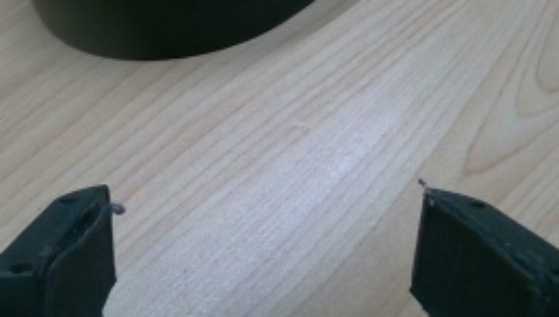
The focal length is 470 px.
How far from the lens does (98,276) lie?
0.278ft

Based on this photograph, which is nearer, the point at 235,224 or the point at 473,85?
the point at 235,224

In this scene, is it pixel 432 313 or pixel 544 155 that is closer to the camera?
pixel 432 313

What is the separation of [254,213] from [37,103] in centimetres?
10.3

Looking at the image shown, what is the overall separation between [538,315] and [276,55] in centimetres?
14.0

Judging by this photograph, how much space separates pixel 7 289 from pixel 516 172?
0.143m

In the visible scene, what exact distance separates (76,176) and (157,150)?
2.9 cm

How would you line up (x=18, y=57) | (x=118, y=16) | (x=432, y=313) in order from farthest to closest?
1. (x=18, y=57)
2. (x=118, y=16)
3. (x=432, y=313)

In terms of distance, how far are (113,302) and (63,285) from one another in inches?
2.53

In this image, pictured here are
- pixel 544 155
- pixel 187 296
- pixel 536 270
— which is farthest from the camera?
pixel 544 155

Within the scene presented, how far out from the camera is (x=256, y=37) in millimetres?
197

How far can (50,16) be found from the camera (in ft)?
0.628

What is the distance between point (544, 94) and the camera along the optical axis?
6.74 inches

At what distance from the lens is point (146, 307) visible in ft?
0.419

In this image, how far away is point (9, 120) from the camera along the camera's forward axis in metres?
0.175

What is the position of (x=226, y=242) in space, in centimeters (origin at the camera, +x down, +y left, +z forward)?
(2.5, 1.6, 14.0)

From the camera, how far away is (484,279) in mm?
81

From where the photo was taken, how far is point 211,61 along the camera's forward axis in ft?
0.620

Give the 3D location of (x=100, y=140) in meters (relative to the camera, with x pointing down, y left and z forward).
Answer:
(-0.007, 0.066, 0.167)

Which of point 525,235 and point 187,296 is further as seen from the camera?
point 187,296

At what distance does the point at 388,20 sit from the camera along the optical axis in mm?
198

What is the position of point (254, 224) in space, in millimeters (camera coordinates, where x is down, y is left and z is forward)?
(20, 8, 143)

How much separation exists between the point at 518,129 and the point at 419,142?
1.25 inches
